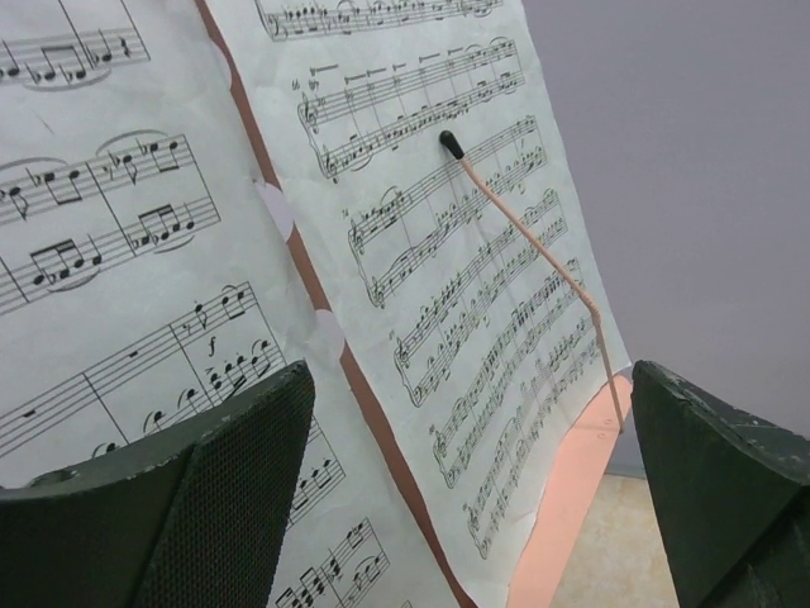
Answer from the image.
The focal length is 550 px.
The fingertips would draw even with the page located at (367, 75) after a forward move of 11 cm.
To line the gripper up with the page located at (367, 75), it needs to move 4 cm left.
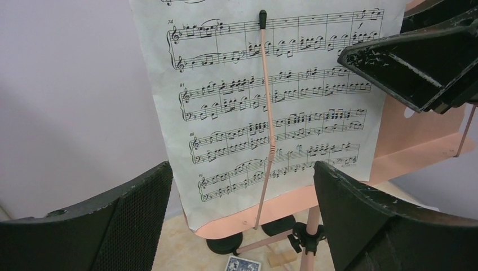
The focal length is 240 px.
The fingertips would draw even with the page located at (199, 35) after a forward move of 9 cm.
To line the gripper up with the page located at (199, 35), it needs to move 3 cm left.
